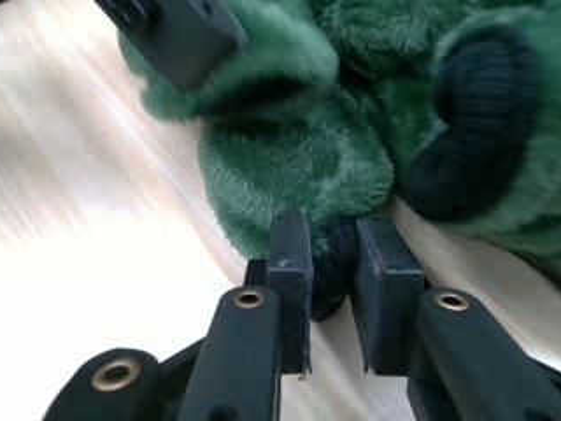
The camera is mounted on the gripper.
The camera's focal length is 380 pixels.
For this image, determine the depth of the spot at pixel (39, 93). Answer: 19.2 cm
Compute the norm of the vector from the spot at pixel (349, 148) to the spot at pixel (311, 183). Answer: 1.6 cm
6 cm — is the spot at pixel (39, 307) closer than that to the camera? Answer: no
